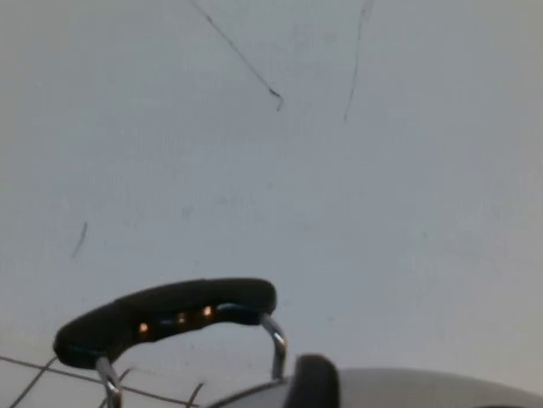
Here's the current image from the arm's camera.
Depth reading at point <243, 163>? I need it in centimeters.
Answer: about 40.3 cm
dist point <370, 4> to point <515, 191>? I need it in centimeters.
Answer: about 12.4 cm
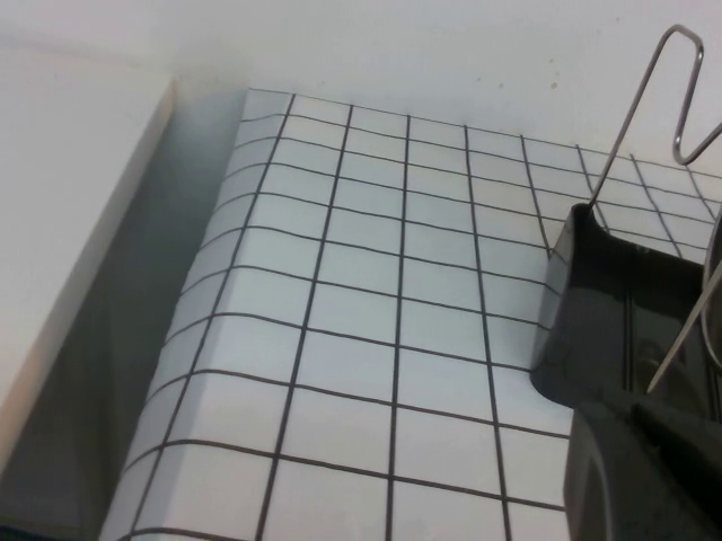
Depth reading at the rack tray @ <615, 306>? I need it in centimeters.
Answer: about 44.7 cm
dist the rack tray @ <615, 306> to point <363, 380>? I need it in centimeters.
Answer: about 19.2 cm
